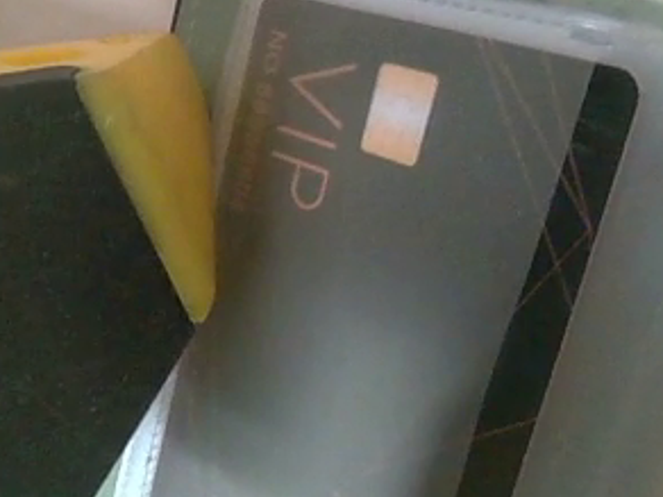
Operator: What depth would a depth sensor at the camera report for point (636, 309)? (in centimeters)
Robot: 9.5 centimeters
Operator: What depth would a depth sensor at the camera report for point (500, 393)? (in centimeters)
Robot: 10.5 centimeters
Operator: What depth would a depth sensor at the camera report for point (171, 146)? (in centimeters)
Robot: 11.0 centimeters
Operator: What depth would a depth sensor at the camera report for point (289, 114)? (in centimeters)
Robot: 12.4 centimeters
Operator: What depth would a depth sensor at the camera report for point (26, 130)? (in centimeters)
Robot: 8.9 centimeters
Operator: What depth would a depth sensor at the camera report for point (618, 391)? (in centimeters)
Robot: 9.7 centimeters
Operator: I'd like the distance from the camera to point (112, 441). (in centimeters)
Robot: 10.6 centimeters
